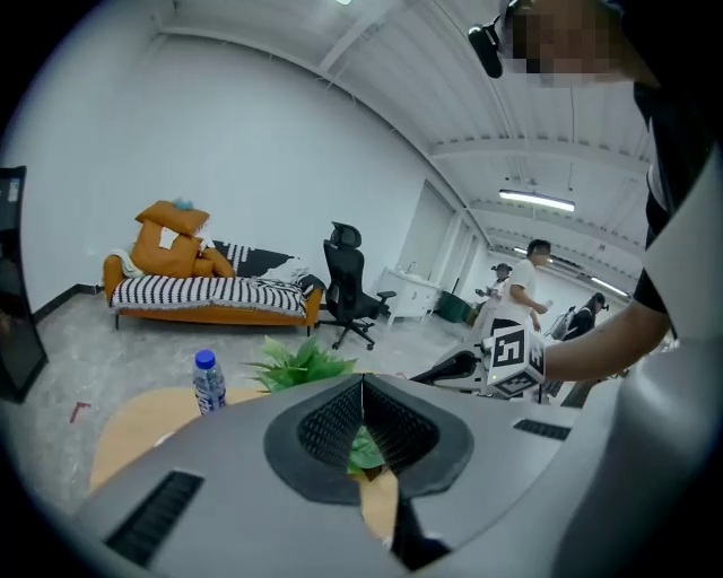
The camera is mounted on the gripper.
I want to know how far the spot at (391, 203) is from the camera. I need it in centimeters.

~229.5 cm

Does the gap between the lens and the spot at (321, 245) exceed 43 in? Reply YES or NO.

YES

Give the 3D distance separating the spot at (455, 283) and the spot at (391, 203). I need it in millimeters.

~3569 mm

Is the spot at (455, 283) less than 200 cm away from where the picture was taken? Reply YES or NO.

NO

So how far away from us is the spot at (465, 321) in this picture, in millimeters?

~4201 mm

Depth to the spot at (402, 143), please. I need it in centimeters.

~199.3 cm

